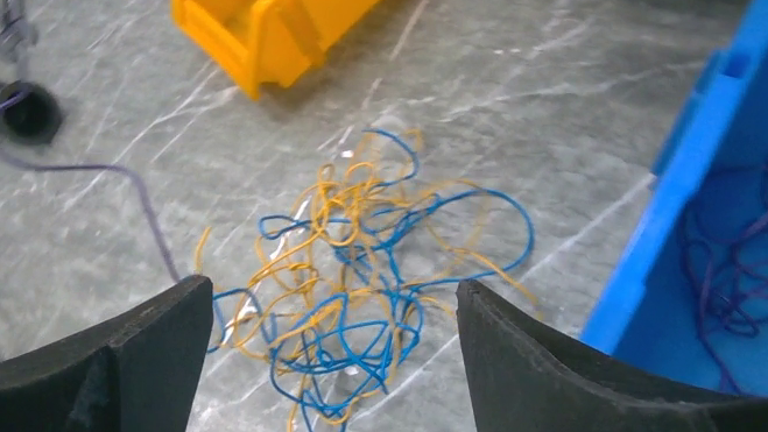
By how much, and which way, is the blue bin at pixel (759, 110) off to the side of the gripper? Probably 185 millimeters to the right.
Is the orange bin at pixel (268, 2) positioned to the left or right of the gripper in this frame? Going by the photo, left.
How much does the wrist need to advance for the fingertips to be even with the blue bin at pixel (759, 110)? 100 millimeters or so.
